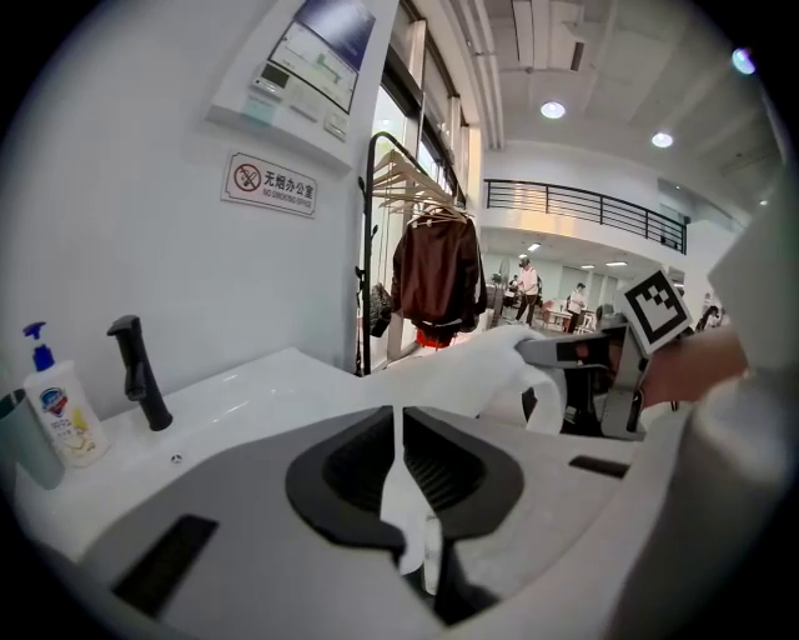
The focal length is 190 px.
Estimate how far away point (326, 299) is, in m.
0.57
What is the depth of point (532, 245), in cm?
408.6
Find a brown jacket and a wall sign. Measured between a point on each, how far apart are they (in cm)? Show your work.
Brown jacket: pixel (437, 280), depth ≈ 115.1 cm
Wall sign: pixel (254, 180), depth ≈ 30.7 cm
Difference in the image plane ≈ 58.5 cm
Depth difference = 115.1 − 30.7 = 84.4 cm
Distance = √(difference in the image plane² + depth difference²) = √(58.5² + 84.4²) = 102.7 cm
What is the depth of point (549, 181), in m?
3.24
